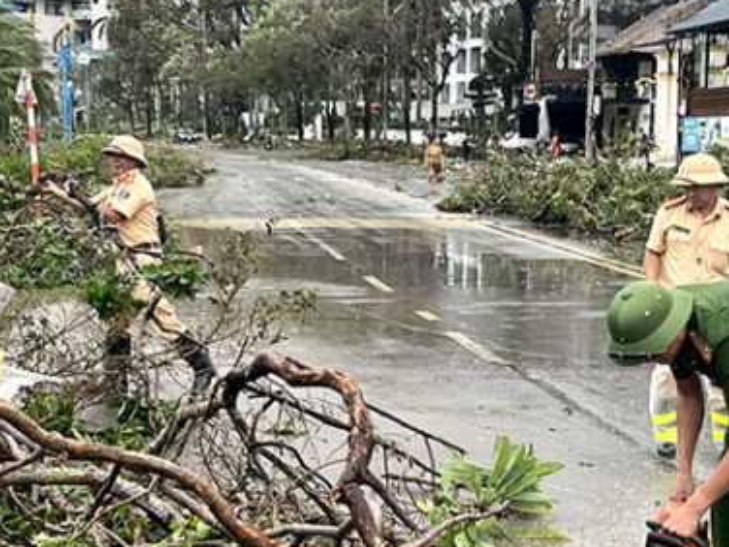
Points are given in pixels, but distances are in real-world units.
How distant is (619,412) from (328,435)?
1.94 metres

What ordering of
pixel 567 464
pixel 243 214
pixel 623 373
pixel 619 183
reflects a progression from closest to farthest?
pixel 567 464 → pixel 623 373 → pixel 619 183 → pixel 243 214

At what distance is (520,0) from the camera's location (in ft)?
234

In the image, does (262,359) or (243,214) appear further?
(243,214)

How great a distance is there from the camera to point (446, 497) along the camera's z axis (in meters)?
6.39

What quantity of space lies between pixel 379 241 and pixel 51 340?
18307mm

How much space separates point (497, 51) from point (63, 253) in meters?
69.2

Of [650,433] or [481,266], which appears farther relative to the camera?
[481,266]

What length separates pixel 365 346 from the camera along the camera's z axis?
14322 mm

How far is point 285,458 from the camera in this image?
28.5ft

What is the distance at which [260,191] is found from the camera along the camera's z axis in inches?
1782

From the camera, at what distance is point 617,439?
10.1 meters

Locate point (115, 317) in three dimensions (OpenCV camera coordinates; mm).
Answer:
(-1239, 222, 9119)

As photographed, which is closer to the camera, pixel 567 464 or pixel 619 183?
pixel 567 464

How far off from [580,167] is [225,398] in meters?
26.0

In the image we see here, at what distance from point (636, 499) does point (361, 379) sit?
4284 millimetres

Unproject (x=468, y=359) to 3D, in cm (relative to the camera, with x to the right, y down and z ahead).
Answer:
(78, 65, 1352)

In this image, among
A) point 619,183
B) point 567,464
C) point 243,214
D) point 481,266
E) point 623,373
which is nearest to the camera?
point 567,464

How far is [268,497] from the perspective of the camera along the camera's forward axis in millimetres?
6053

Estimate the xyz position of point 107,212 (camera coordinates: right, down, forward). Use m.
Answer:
(-1.58, -0.37, 11.31)

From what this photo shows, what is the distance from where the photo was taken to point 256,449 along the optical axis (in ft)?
20.1

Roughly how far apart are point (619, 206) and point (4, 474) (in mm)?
23252

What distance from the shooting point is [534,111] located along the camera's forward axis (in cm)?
7484
